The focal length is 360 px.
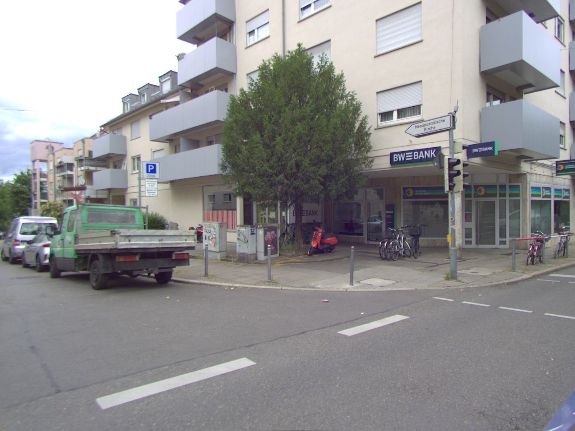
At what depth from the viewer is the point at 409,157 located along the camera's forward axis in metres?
13.3

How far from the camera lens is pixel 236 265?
1207 cm

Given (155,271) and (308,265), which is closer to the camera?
(155,271)

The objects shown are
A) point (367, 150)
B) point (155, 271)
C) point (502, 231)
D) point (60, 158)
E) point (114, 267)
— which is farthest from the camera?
point (60, 158)

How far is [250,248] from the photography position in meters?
12.6

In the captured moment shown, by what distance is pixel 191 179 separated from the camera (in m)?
24.7

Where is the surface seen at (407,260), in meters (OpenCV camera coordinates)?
(4.13, 1.48, 12.09)

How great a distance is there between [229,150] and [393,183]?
28.3 ft

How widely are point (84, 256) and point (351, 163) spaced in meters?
8.89

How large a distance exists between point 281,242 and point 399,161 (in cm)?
550

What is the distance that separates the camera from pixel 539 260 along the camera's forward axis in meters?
12.0

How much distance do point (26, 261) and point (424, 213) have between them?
17.3 meters

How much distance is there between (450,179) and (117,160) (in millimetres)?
32442

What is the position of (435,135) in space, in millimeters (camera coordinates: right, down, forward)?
(5380, -2796, 12744)

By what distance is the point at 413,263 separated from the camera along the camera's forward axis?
11.4 m

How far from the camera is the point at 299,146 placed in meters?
11.9

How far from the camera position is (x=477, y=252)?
47.0 ft

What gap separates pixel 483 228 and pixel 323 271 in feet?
32.5

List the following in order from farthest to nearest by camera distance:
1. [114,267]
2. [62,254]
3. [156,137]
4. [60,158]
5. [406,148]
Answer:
[60,158] > [156,137] > [406,148] > [62,254] > [114,267]

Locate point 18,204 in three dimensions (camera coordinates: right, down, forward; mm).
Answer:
(-47045, -1846, 64490)

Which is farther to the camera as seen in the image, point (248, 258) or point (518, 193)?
point (518, 193)

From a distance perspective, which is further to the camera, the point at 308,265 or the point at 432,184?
the point at 432,184

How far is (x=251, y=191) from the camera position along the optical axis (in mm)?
11739
